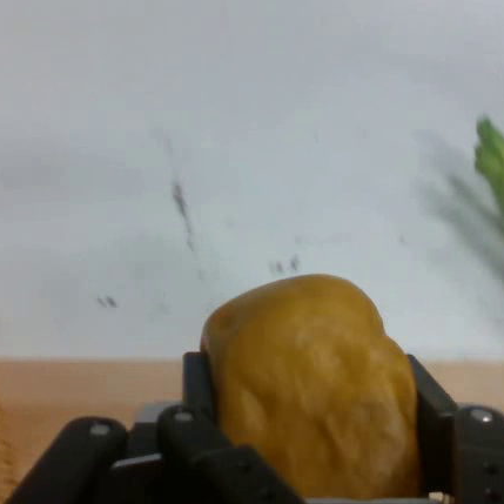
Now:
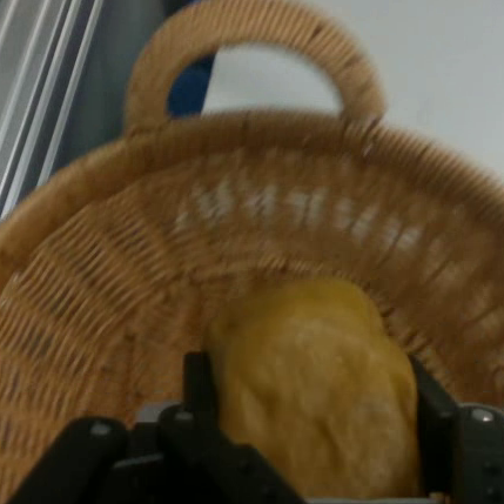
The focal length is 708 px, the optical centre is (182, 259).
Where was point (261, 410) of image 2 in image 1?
moved
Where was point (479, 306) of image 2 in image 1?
out of view
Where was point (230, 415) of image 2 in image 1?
moved
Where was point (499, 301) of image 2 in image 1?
out of view
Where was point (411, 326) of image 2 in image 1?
out of view
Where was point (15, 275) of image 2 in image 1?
out of view
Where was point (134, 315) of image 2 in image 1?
out of view
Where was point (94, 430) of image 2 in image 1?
on the gripper
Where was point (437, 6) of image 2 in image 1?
[39, 100]
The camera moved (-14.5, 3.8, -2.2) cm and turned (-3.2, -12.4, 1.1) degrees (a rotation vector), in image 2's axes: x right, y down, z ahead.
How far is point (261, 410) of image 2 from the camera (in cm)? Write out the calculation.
In image 1: it moved, so can't triangulate
Estimated depth ≈ 14.8 cm
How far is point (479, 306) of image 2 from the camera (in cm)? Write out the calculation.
In image 1: out of view, so can't triangulate
Estimated depth ≈ 29.1 cm
